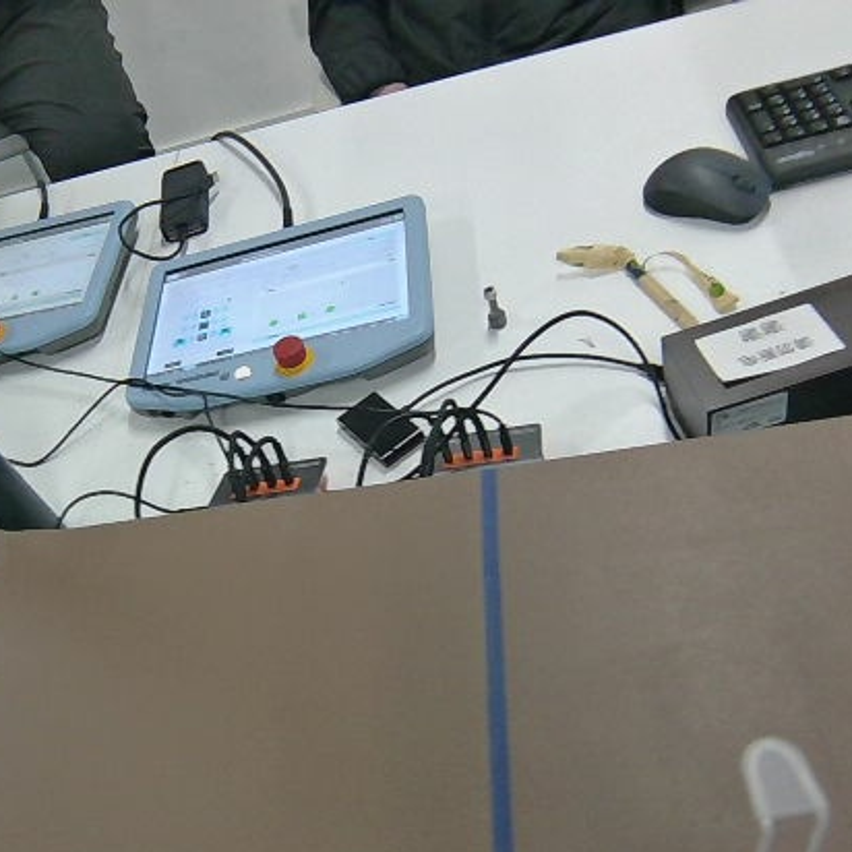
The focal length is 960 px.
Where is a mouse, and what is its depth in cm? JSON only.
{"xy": [708, 185], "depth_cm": 82.2}
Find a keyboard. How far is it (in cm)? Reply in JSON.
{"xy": [828, 123], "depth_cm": 83.6}
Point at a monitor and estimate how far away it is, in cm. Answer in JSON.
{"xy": [298, 309], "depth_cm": 89.6}
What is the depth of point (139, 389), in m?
0.90
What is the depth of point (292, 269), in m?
0.94
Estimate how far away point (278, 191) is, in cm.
109.0
